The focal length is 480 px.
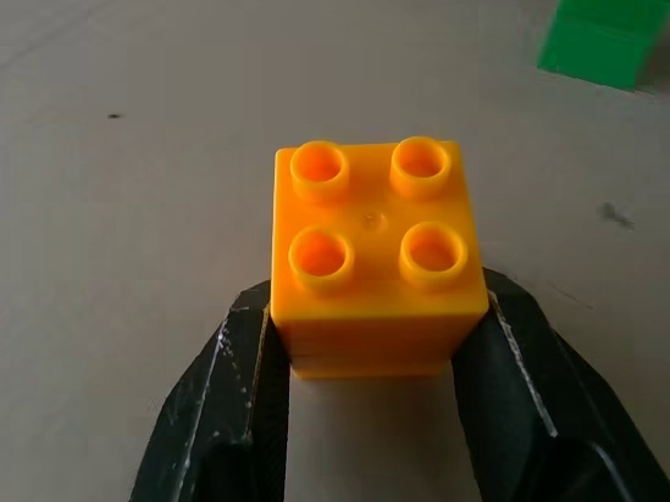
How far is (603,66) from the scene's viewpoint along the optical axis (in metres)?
0.164

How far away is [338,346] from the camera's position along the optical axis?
8.3 centimetres

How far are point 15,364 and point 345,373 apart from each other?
0.255ft

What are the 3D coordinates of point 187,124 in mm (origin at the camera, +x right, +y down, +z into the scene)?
(-48, -41, 156)

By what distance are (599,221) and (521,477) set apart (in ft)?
0.286

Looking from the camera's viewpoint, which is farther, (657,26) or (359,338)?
(657,26)

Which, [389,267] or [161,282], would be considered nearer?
[389,267]

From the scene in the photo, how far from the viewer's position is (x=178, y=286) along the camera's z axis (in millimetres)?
116

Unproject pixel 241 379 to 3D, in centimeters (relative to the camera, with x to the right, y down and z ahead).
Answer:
(-1.3, 1.7, 6.4)

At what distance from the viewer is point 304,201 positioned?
0.273 ft

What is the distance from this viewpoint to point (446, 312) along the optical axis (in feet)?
0.236

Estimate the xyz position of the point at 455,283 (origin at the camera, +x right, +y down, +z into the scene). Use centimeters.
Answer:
(1.8, 0.5, 7.4)

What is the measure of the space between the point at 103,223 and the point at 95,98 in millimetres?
65

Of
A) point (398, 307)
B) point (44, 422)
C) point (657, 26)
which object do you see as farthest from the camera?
point (657, 26)

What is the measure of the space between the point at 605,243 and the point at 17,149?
0.176 m

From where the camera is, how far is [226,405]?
0.061m

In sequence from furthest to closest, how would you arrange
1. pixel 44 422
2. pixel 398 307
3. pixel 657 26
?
pixel 657 26, pixel 44 422, pixel 398 307

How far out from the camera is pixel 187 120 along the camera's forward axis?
0.519 ft

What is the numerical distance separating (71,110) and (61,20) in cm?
7.0

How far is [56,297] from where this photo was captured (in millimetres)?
117

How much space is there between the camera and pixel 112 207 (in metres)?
0.134

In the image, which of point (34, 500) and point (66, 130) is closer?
point (34, 500)

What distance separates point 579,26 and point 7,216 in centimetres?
18.6
